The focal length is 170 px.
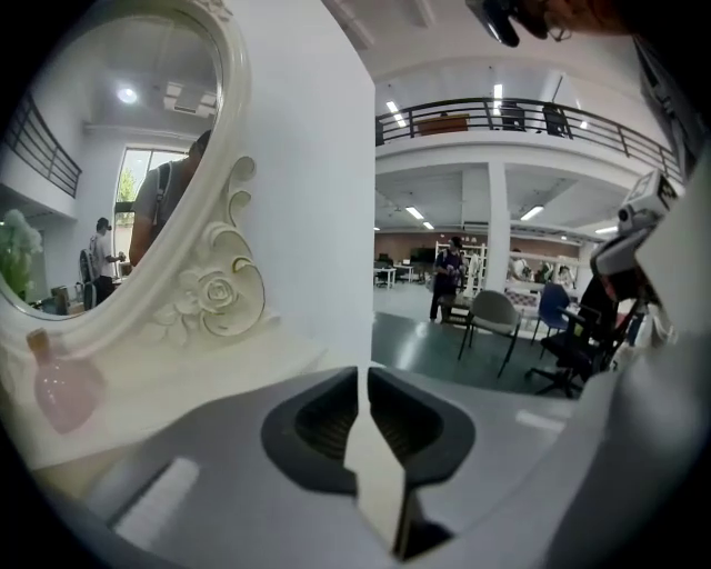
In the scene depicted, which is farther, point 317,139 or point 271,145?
point 317,139

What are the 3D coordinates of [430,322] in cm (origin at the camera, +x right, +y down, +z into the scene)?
(117.8, 64.1, 254.8)

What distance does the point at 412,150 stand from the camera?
6.887 feet

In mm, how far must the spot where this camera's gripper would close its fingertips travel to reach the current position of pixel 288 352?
193

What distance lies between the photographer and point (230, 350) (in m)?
0.228

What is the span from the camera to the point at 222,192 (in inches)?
7.88

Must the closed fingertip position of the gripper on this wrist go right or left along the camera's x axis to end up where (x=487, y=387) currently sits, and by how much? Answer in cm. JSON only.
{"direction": "right", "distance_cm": 110.2}

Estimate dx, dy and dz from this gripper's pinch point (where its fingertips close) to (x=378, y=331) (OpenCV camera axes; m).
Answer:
(0.280, 0.633, 2.194)

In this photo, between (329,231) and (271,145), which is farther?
(329,231)

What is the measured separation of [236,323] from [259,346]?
56mm

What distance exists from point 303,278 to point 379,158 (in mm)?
2924

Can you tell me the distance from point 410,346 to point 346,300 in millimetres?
1589

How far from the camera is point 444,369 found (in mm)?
1416

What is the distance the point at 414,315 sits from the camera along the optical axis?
2.962 metres

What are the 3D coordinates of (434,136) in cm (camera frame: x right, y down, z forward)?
(113.1, -217.3, 184.7)

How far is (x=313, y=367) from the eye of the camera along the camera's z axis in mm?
252

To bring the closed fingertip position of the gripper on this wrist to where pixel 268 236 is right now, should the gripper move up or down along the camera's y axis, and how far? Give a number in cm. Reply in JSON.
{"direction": "up", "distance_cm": 15.4}

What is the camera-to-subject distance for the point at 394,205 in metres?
3.961

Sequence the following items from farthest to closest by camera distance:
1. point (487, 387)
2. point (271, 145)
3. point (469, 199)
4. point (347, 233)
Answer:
point (469, 199) → point (487, 387) → point (347, 233) → point (271, 145)

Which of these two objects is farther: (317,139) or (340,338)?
(340,338)

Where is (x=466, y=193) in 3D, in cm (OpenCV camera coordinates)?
(227.8, -189.4, 291.1)

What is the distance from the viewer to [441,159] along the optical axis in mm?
1934

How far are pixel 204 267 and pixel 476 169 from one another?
10.260 feet

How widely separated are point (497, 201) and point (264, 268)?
2.614 m

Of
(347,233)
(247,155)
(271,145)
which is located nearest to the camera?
(247,155)

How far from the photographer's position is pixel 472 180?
90.47 inches

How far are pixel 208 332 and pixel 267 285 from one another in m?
0.155
